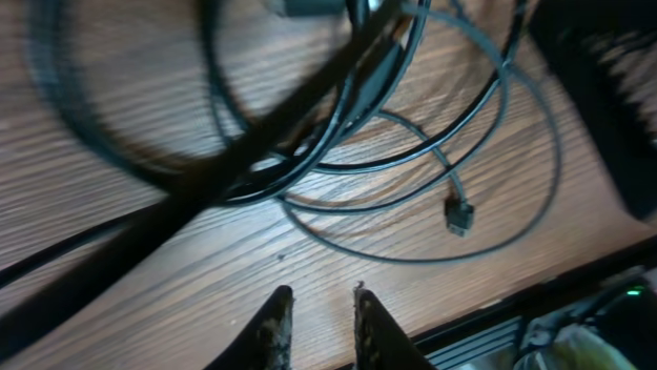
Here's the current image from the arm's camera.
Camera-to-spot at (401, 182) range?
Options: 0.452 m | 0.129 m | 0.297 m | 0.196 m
0.196 m
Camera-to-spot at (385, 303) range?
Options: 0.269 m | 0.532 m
0.269 m
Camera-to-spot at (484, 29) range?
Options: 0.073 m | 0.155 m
0.155 m
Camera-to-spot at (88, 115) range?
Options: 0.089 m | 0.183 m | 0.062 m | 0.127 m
0.127 m
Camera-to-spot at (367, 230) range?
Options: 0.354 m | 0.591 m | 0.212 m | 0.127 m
0.212 m
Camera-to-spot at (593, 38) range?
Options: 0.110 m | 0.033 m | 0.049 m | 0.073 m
0.110 m
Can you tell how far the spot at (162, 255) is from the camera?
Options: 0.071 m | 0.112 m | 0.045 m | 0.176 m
0.176 m
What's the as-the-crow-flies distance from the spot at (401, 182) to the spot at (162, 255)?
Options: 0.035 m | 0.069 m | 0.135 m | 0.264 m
0.135 m
